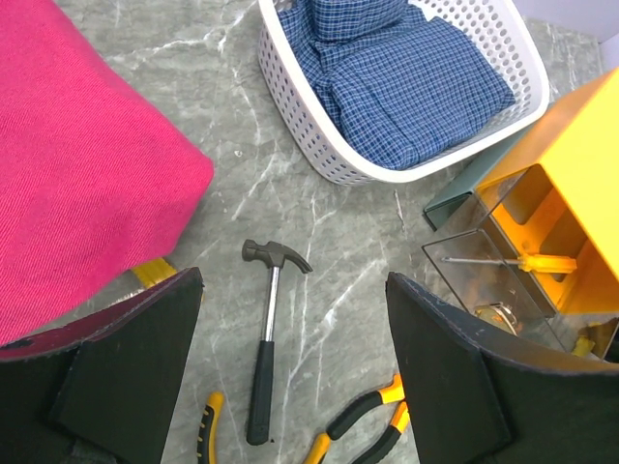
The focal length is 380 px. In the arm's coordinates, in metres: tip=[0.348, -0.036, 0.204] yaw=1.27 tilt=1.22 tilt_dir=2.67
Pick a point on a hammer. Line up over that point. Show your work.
Hammer: at (272, 253)
Going straight down, the gripper lands at: (206, 317)
Error right in the picture ≈ 0.049 m
Error up in the picture ≈ 0.057 m
Picture right, in the arm's axes = (cos(yaw), sin(yaw)) = (cos(1.27), sin(1.27)) = (0.296, 0.955)
Picture up, in the arm's axes = (-sin(yaw), cos(yaw)) = (-0.955, 0.296)
Move = error right × picture right + error up × picture up = 0.049 × (0.296, 0.955) + 0.057 × (-0.955, 0.296) = (-0.040, 0.064) m
Goal = tip + move = (0.348, -0.036) + (-0.040, 0.064) = (0.308, 0.028) m
Distance to move = √((-0.040)² + 0.064²) = 0.075 m
Lined up before the move (within 0.02 m)? 0.075 ≥ 0.02, so no
